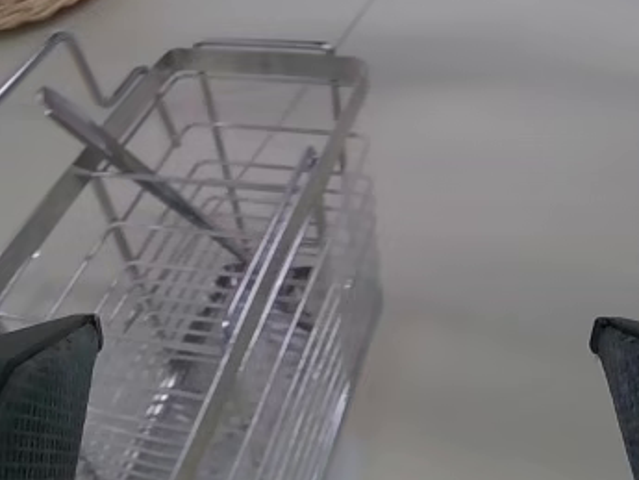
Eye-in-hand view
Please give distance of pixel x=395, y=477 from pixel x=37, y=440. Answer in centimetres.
22.8
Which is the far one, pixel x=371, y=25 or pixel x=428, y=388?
pixel x=371, y=25
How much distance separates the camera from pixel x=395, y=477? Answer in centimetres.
28.4
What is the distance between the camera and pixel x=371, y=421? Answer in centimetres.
30.3
